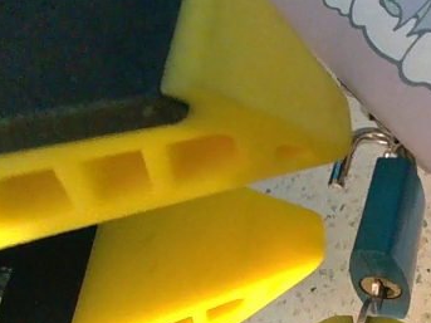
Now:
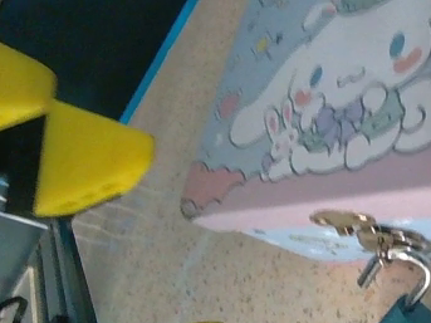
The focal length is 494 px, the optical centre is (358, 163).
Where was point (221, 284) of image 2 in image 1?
hidden
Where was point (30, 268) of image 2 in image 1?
out of view
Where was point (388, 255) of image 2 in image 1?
moved
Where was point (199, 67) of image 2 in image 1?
hidden
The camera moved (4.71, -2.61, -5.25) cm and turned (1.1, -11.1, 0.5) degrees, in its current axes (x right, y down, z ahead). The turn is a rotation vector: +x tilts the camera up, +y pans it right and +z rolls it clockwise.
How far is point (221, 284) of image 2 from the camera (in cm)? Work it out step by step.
In image 1: hidden, so can't triangulate
Depth by eye: about 29.1 cm
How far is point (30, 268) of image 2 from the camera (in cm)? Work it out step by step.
In image 1: out of view, so can't triangulate
Depth by eye: about 59.9 cm
